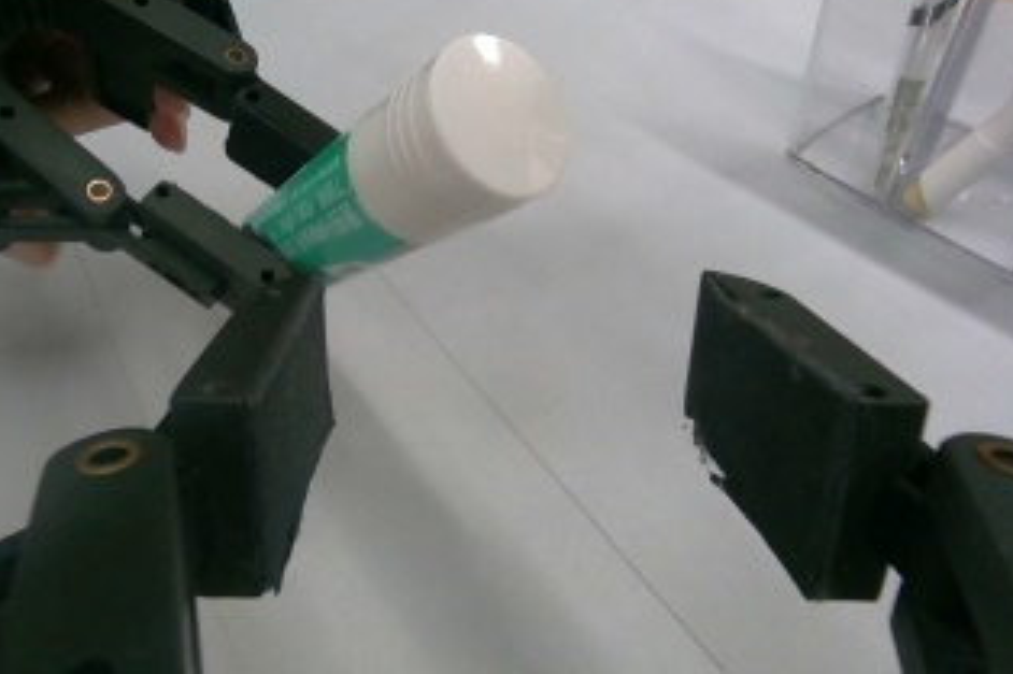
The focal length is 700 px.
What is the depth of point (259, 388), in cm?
7.1
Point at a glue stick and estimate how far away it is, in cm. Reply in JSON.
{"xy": [450, 153], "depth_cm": 9.8}
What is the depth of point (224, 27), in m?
0.168
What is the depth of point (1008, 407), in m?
0.182
